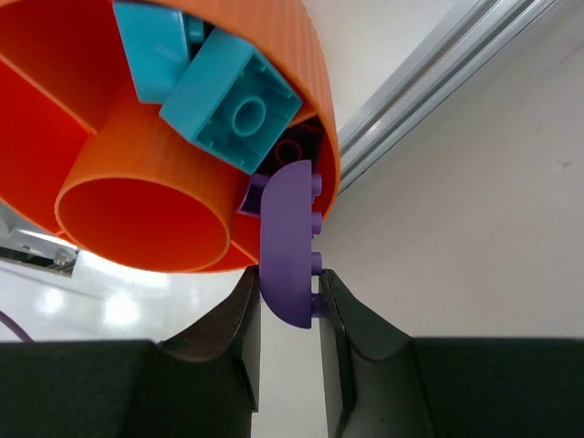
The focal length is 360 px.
Query: Along the viewing direction, how far away is the point at (348, 132) in cm? A rough figure will do. Write numbers in words.
Result: Twenty-six centimetres.
Query: Please tell me the depth of the cyan bricks located at (239, 114) as seen from the camera. (Unit: cm) A rough figure will do. Write numbers in words.
Result: Eleven centimetres.
Query: How far does the purple rounded brick located at (290, 246) lie from the point of view of this shot in cm? A rough figure will do. Write numbers in words.
Result: Thirteen centimetres.
Query: The point at (276, 49) and the point at (190, 258): which is further from the camera?
Result: The point at (190, 258).
